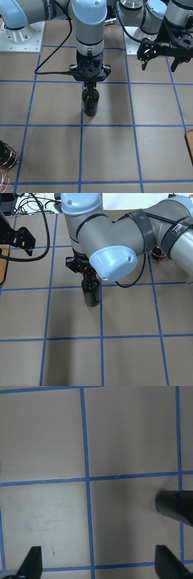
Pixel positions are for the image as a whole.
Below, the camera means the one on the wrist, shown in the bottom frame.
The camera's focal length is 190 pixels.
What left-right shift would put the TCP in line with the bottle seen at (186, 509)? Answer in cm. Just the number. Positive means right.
18.1
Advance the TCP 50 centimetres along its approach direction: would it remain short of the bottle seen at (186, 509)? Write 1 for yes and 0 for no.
0
